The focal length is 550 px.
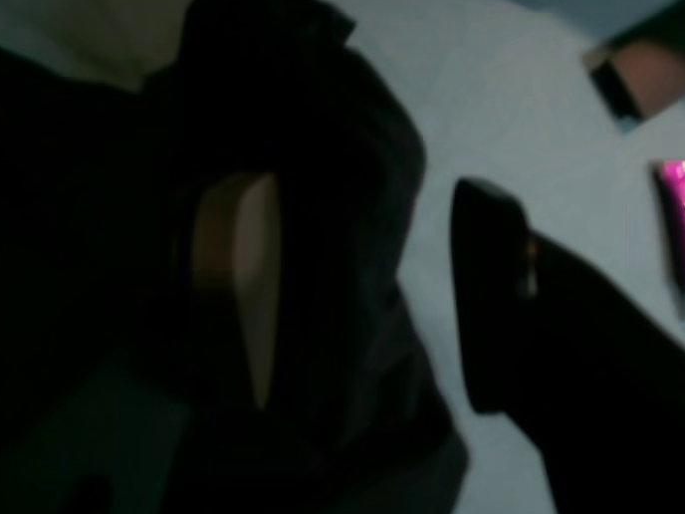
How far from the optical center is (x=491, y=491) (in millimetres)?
244

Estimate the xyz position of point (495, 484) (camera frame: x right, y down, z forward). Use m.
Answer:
(0.069, 0.102, 0.245)

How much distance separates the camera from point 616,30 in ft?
0.916

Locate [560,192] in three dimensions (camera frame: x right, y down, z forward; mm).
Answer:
(107, -32, 264)

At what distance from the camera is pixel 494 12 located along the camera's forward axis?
26.4 centimetres

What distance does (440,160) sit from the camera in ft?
0.823

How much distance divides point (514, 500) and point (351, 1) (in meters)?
0.239

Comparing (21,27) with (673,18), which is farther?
(673,18)

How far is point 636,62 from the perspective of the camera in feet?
0.878

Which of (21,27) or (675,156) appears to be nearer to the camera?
(21,27)

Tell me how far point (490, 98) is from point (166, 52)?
0.148 meters

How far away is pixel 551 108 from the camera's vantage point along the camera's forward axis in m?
0.266

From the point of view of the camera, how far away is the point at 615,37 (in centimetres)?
27.9

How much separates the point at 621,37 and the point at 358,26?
0.472 ft

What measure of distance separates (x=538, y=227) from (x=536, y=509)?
130 mm

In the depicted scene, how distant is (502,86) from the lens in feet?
0.857

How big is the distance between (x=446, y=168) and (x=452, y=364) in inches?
3.51

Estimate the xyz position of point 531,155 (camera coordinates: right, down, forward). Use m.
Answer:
(0.092, -0.049, 0.262)

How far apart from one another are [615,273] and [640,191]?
1.80 inches

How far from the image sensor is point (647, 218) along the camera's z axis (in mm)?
274
